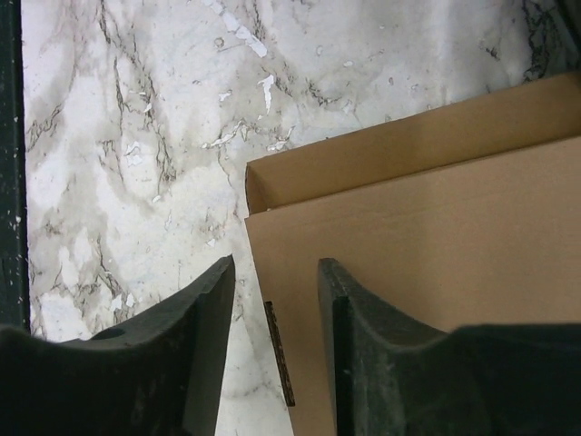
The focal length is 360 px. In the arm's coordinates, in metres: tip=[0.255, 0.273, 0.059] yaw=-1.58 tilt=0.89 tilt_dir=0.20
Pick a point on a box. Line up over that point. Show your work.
Box: at (448, 206)
Going straight down, the gripper lands at: (281, 260)
Offset right in the image ≈ 0.068 m
Offset up in the image ≈ 0.024 m
Image right, in the arm's axes = (cos(yaw), sin(yaw)) = (cos(-1.58), sin(-1.58)) = (-0.009, -1.000)
Image up, in the arm's axes = (-sin(yaw), cos(yaw)) = (1.000, -0.009)
Move = offset right × image right + offset up × image up = 0.068 × (-0.009, -1.000) + 0.024 × (1.000, -0.009) = (0.023, -0.068) m
New position = tip + move = (0.255, 0.273) + (0.023, -0.068) = (0.278, 0.205) m
Distance to move = √(0.023² + (-0.068)²) = 0.072 m
Lined up before moving (within 0.02 m)? 0.072 ≥ 0.02, so no
